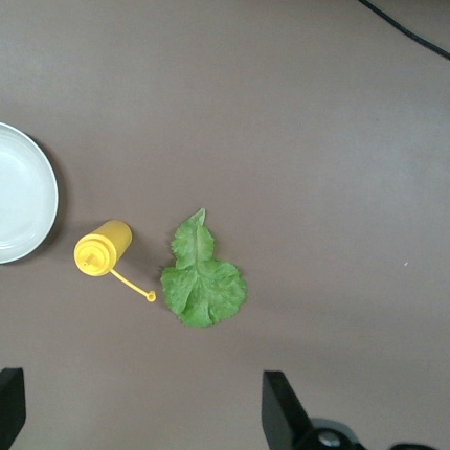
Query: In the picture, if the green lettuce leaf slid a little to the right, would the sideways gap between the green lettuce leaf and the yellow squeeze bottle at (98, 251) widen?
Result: Yes
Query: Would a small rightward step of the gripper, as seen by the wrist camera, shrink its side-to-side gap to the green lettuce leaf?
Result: Yes
